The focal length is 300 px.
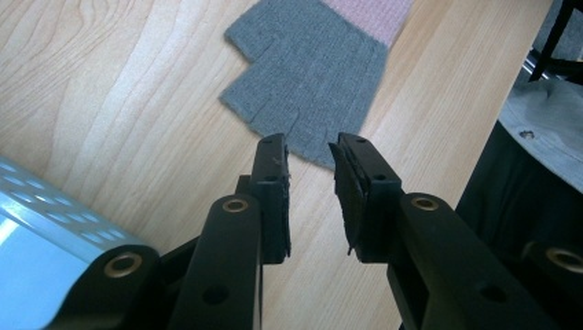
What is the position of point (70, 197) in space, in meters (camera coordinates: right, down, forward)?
(-0.123, 0.018, 0.165)

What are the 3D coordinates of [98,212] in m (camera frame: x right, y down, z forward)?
(-0.109, 0.027, 0.167)

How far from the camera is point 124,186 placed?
0.172 meters

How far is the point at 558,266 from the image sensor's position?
2.37 inches

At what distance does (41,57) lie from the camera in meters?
0.172

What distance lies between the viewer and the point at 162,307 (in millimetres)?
61

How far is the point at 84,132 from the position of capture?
171mm

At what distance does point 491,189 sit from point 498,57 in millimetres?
112

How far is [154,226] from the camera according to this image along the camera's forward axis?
6.80 inches

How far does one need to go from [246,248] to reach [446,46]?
0.249m

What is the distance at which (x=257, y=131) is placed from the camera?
19.1 centimetres

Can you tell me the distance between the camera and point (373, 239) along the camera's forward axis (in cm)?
8.4

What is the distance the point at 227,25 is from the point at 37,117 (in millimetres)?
125

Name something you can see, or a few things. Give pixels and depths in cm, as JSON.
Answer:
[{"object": "light blue plastic basket", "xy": [41, 233], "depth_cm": 9.0}]

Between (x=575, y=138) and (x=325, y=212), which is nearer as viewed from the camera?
(x=325, y=212)

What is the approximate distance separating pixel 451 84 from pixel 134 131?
23.2cm

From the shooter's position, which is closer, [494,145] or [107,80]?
[107,80]

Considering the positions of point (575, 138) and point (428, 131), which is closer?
point (428, 131)
